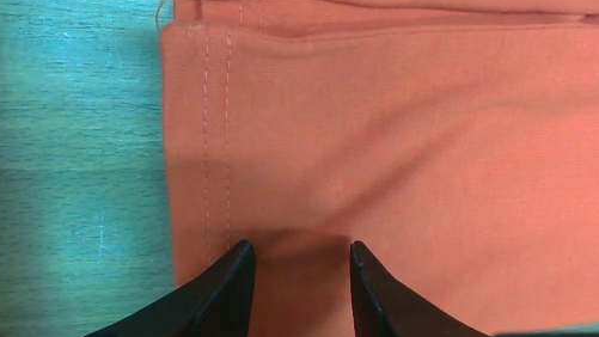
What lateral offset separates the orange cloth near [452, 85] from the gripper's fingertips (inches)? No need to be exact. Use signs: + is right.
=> 2
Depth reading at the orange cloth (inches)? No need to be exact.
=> 6
